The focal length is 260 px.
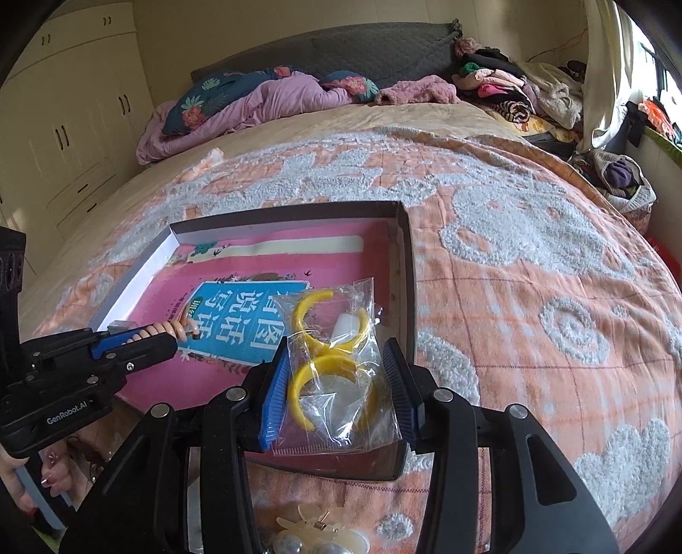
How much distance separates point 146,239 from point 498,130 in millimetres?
918

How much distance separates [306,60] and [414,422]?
208.3cm

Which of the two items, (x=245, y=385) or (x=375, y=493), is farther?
(x=375, y=493)

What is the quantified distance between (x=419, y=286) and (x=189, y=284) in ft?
0.76

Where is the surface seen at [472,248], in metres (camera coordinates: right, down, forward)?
(0.129, -0.030, 0.229)

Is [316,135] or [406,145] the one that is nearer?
[406,145]

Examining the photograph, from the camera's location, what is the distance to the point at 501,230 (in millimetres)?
243

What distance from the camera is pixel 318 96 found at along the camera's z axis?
1116 millimetres

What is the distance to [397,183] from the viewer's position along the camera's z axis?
35.7 centimetres

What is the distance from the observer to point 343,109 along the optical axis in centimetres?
107.0

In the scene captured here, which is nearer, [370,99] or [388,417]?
[388,417]

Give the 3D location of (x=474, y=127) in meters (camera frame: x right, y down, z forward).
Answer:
(0.398, -0.448, 0.599)

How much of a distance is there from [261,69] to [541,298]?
85.21 inches

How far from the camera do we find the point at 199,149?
104.2cm

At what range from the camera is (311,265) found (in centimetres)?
24.4

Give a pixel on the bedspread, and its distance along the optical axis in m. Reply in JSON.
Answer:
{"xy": [533, 277], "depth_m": 0.188}

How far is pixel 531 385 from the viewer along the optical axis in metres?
0.12

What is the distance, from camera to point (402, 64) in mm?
1286
